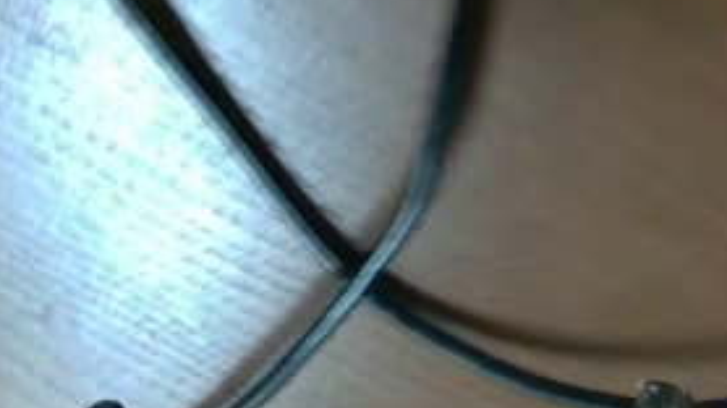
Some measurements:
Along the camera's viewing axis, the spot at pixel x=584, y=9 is 14.7 centimeters out.
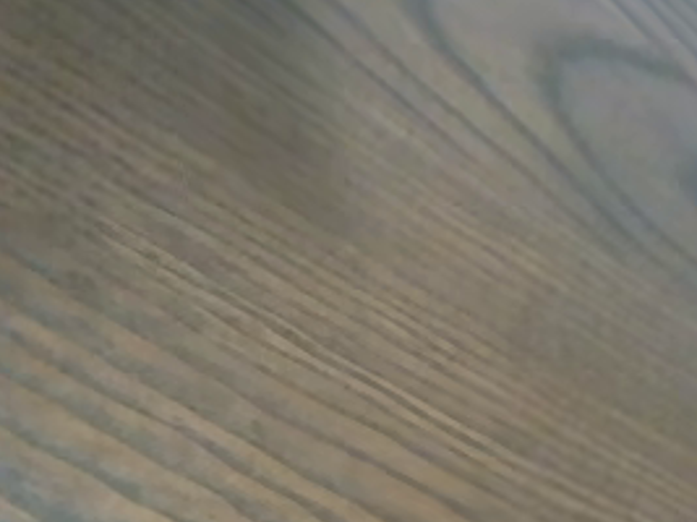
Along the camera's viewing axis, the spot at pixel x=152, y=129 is 27.6 centimeters out.
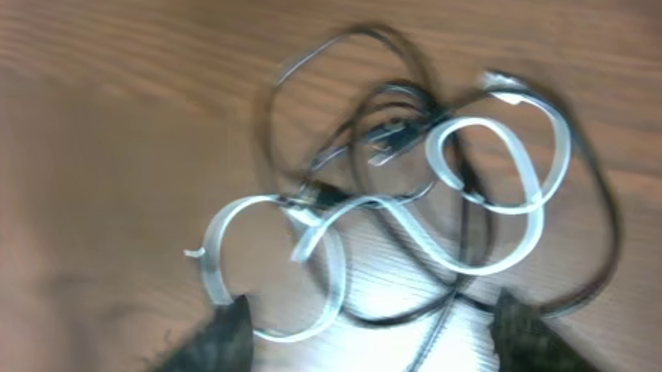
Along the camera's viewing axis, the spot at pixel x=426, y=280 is 32.5 centimeters out.
